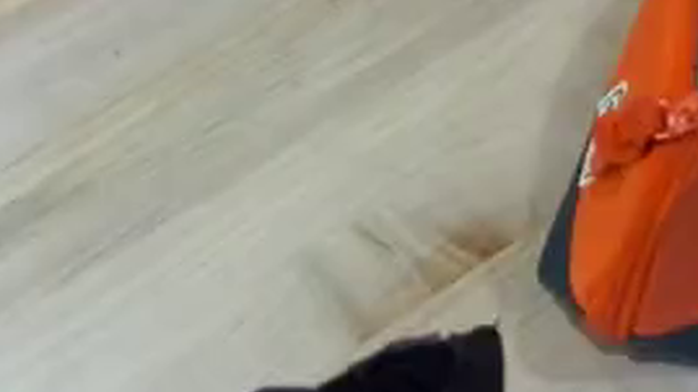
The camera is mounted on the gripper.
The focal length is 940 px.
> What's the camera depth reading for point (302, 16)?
Its depth is about 0.44 m.
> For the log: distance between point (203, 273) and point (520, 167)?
Best guess: 0.13 m.
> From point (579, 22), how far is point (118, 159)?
approx 0.20 m
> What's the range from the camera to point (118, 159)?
Maybe 0.42 m.
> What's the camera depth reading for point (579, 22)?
0.41 m or so.
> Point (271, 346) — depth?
That's 0.37 m.
